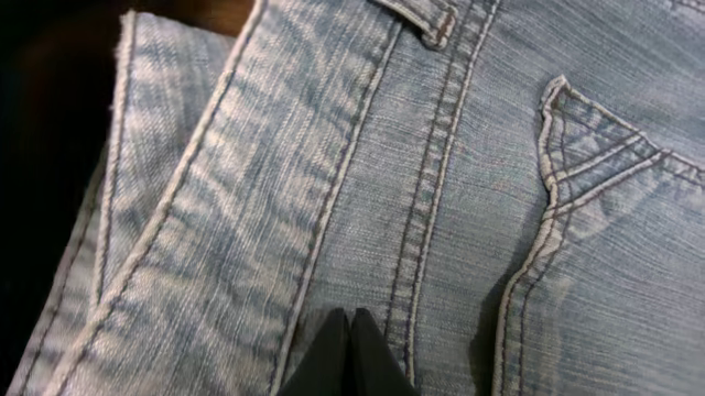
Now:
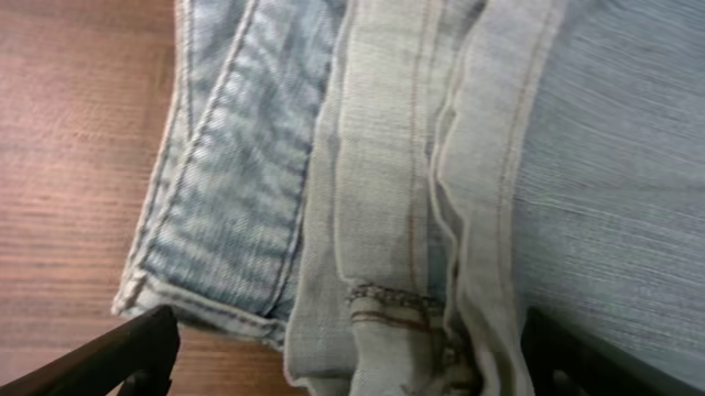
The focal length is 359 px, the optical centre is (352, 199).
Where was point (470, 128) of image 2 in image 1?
out of view
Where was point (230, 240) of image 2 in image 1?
out of view
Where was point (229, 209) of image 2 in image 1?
out of view
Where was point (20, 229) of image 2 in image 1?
out of view
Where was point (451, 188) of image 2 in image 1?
out of view
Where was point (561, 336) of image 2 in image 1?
on the gripper
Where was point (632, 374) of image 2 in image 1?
on the gripper
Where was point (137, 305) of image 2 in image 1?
out of view
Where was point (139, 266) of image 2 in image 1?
out of view
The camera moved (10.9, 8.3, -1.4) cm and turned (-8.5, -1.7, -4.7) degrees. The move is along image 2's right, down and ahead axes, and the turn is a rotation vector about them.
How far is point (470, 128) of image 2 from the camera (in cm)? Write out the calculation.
Same point in image 1: out of view, so can't triangulate
Depth ≈ 13.9 cm
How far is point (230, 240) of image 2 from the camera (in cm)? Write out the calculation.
Same point in image 1: out of view, so can't triangulate
Depth ≈ 12.1 cm
